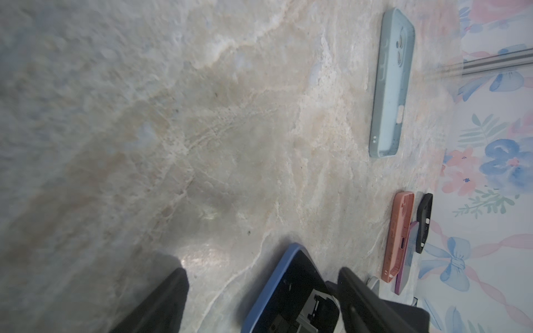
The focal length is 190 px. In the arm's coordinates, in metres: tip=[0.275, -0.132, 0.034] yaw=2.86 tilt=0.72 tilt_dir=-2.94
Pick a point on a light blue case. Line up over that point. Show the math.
Light blue case: at (397, 43)
Going straight down, the gripper lands at: (232, 252)
Error right in the image ≈ 0.225 m
Error up in the image ≈ 0.171 m
Image right, in the arm's axes = (cos(yaw), sin(yaw)) = (cos(2.86), sin(2.86)) = (-0.961, 0.278)
Image up, in the arm's axes = (-sin(yaw), cos(yaw)) = (-0.278, -0.961)
Move = error right · image right + error up · image up = 0.225 · (-0.961, 0.278) + 0.171 · (-0.278, -0.961) = (-0.264, -0.102) m
Goal = tip + move = (0.275, -0.132) + (-0.264, -0.102) = (0.011, -0.234) m
Length of the move = √((-0.264)² + (-0.102)²) = 0.283 m
Lined up before the move (within 0.02 m)? 0.283 ≥ 0.02, so no
